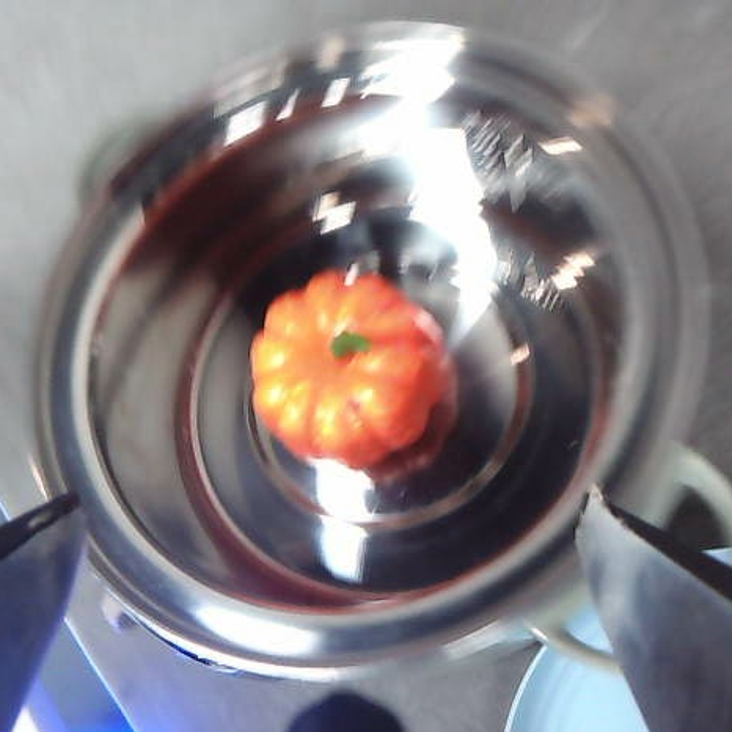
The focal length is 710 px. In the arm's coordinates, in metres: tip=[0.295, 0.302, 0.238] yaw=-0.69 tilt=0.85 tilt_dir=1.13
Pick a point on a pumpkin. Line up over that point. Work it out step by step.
Pumpkin: pixel (351, 377)
Going straight down, the gripper lands at: (412, 587)
Error right in the picture ≈ -0.024 m
Error up in the picture ≈ 0.080 m
Picture right, in the arm's axes = (cos(yaw), sin(yaw)) = (cos(-0.69), sin(-0.69)) = (0.771, -0.637)
Picture up, in the arm's axes = (-sin(yaw), cos(yaw)) = (0.637, 0.771)
Move = error right × picture right + error up × picture up = -0.024 × (0.771, -0.637) + 0.080 × (0.637, 0.771) = (0.032, 0.077) m
Goal = tip + move = (0.295, 0.302) + (0.032, 0.077) = (0.327, 0.379) m
Distance to move = √(0.032² + 0.077²) = 0.083 m
Already lined up (within 0.02 m)? 0.083 ≥ 0.02, so no
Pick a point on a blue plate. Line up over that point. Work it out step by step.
Blue plate: pixel (570, 707)
Going straight down, the gripper lands at: (412, 587)
Error right in the picture ≈ 0.045 m
Error up in the picture ≈ -0.031 m
Picture right, in the arm's axes = (cos(yaw), sin(yaw)) = (cos(-0.69), sin(-0.69)) = (0.771, -0.637)
Picture up, in the arm's axes = (-sin(yaw), cos(yaw)) = (0.637, 0.771)
Move = error right × picture right + error up × picture up = 0.045 × (0.771, -0.637) + (-0.031) × (0.637, 0.771) = (0.015, -0.053) m
Goal = tip + move = (0.295, 0.302) + (0.015, -0.053) = (0.310, 0.249) m
Distance to move = √(0.015² + (-0.053)²) = 0.055 m
Already lined up (within 0.02 m)? 0.055 ≥ 0.02, so no
